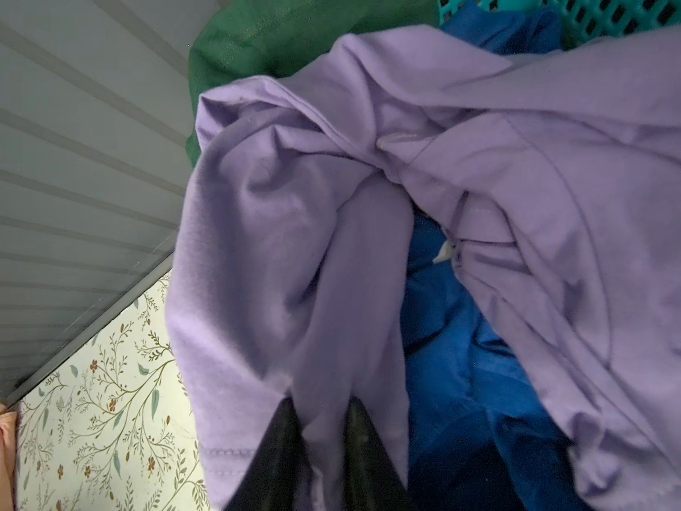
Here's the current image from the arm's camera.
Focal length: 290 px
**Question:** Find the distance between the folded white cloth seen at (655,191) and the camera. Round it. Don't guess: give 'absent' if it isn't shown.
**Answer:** absent

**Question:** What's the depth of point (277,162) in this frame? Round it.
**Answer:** About 13 cm.

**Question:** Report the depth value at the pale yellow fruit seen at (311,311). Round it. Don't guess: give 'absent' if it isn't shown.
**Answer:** absent

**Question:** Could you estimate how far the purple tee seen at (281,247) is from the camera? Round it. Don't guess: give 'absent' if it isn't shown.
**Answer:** About 11 cm.

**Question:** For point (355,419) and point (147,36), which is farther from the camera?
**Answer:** Point (147,36).

